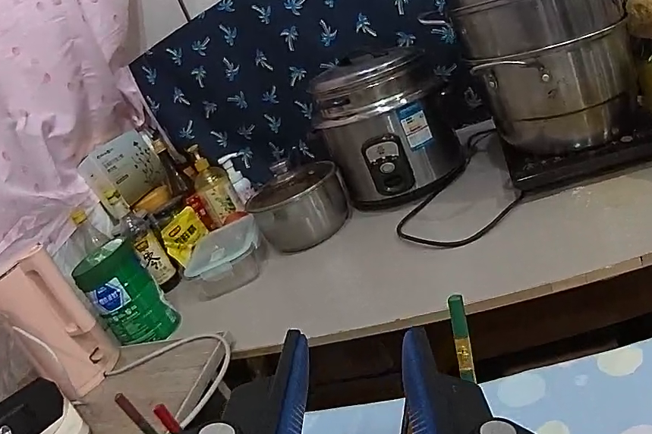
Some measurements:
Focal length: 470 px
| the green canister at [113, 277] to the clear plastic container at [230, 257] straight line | 8 inches |
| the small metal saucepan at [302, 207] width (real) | 7 inches |
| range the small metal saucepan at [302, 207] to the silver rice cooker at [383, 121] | 8 inches |
